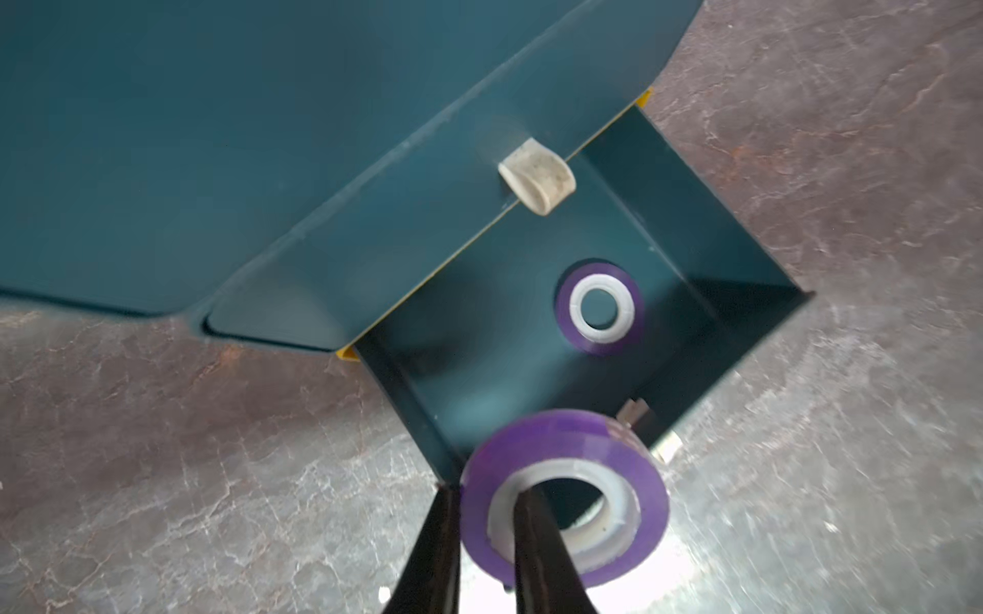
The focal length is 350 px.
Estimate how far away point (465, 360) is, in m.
0.212
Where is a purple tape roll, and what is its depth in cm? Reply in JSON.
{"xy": [599, 276], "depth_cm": 21.8}
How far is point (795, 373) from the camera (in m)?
0.217
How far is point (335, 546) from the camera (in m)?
0.196
